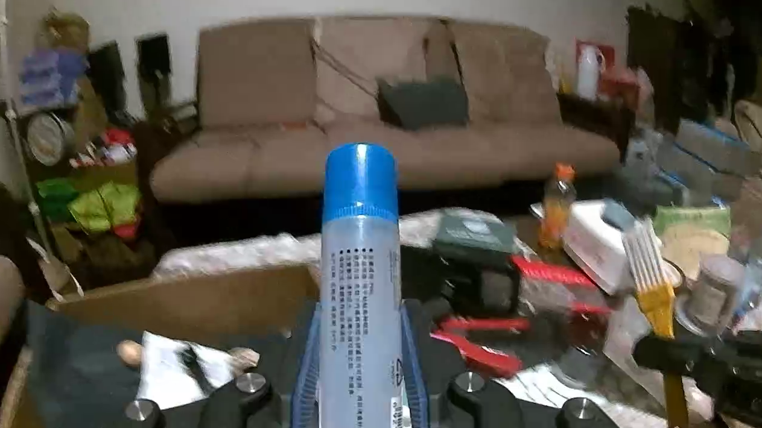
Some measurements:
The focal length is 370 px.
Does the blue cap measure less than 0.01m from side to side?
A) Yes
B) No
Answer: B
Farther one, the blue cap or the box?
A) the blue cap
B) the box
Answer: B
